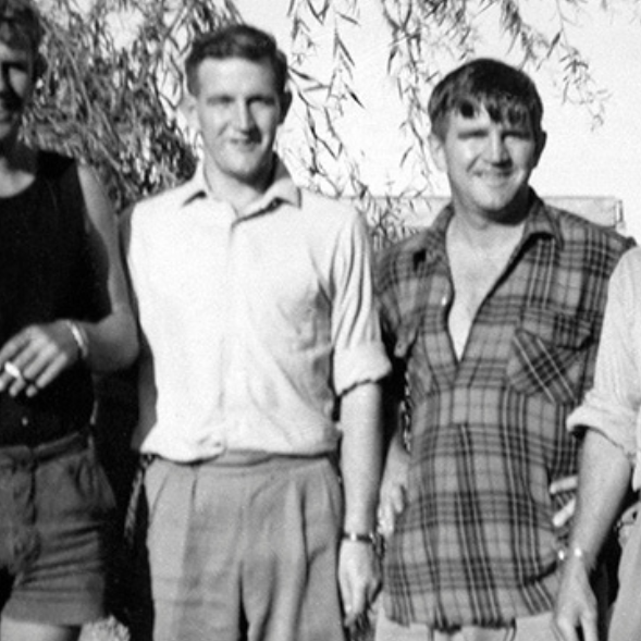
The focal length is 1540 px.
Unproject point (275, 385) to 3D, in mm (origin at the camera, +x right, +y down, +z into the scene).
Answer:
(-108, 158, 3728)

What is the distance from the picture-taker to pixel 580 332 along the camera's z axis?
12.8ft

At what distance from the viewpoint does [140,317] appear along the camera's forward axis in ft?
12.5

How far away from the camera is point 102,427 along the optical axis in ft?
13.2

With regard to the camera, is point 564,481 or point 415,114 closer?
point 564,481

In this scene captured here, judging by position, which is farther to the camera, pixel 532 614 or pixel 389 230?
pixel 389 230

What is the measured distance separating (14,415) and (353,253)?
3.11 ft

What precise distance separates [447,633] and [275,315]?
3.00 feet

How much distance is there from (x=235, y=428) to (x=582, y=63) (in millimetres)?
1558

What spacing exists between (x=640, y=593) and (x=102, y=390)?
145 centimetres

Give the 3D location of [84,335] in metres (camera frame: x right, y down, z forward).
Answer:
(-0.53, 0.03, 3.51)

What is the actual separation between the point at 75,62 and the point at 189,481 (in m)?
1.23

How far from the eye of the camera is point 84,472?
11.7ft

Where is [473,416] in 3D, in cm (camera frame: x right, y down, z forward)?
(38, 24, 385)

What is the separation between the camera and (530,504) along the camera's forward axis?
3.82 m

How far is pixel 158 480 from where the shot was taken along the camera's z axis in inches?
150

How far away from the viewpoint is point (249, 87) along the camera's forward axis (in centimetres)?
376

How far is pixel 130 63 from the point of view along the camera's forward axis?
4.32m

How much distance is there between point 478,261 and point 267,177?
594mm

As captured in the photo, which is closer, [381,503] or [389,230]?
[381,503]

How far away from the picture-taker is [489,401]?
3835 millimetres
